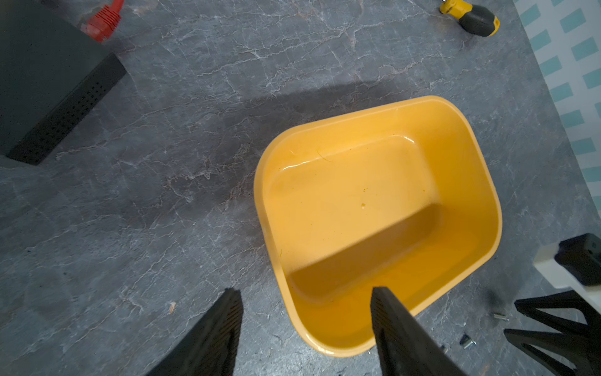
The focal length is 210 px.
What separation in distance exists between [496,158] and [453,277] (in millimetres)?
262

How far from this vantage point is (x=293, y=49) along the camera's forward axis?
254 millimetres

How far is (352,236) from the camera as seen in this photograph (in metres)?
0.232

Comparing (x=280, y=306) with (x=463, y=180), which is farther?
(x=463, y=180)

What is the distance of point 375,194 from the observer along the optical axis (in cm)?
25.1

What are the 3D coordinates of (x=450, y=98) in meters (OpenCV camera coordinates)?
(0.232, -0.123, 0.330)

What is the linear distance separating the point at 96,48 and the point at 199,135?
0.092 m

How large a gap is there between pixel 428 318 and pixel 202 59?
37.1cm

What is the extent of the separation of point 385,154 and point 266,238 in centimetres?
19.2

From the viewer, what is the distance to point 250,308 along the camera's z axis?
0.626ft

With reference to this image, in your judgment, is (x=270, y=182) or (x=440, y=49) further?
(x=440, y=49)

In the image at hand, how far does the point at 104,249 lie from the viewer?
16.6 centimetres

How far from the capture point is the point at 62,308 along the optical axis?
15.2 cm

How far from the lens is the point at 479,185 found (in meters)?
0.236

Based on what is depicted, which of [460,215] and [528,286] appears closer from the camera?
[460,215]

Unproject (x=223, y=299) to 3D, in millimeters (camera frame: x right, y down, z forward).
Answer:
(-32, 44, 84)

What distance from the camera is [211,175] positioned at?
0.200 m

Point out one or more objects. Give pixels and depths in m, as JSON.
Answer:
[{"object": "storage box", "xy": [358, 201], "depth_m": 0.242}]
